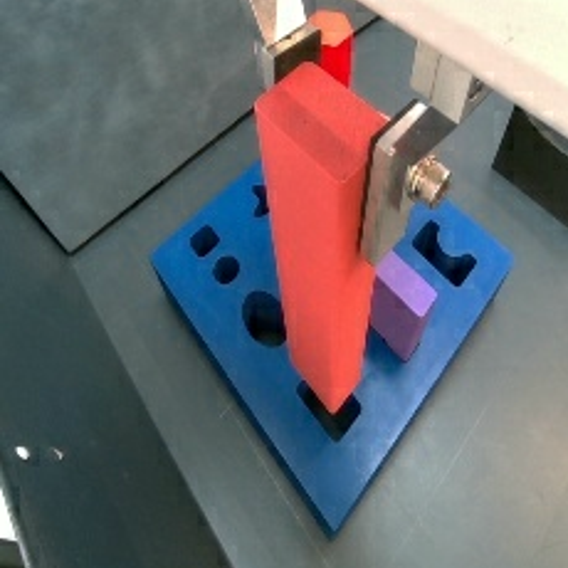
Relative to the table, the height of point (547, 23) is 11.3 inches.
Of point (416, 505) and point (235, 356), point (235, 356) is higher.
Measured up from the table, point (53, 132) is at 2.8 inches.
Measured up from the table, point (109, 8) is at 4.4 inches.
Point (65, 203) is 1.3 inches above the table.
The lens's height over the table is 12.7 inches.
